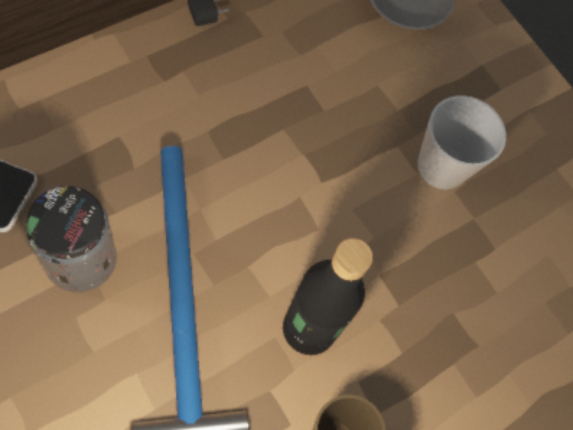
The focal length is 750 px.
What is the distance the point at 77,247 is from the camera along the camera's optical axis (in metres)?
0.694

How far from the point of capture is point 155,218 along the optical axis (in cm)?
83.7

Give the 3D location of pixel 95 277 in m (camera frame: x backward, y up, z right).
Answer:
(-0.767, -0.064, -0.194)

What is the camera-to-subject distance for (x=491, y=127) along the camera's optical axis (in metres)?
0.853

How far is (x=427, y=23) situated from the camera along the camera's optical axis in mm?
979

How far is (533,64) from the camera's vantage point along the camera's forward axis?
3.243 feet

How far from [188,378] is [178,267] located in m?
0.117

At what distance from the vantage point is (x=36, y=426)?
2.419 feet

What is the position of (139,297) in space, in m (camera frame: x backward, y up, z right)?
(-0.800, -0.088, -0.156)

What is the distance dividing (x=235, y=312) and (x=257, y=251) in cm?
7.4

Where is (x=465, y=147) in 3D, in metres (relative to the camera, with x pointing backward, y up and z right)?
(-0.903, 0.081, 0.217)

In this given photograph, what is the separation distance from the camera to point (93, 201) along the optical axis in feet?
2.340

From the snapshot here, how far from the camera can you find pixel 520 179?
0.917m

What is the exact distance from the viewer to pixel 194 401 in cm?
74.1
